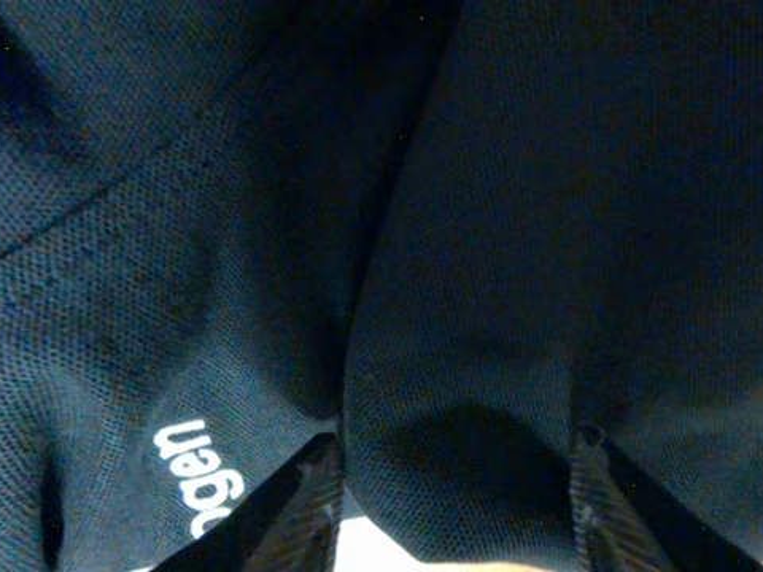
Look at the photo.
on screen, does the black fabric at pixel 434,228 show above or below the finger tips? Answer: The black fabric at pixel 434,228 appears above the finger tips in the 2D image.
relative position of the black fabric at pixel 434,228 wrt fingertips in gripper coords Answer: Go 0.003 m left, 0.040 m up and 0.022 m forward.
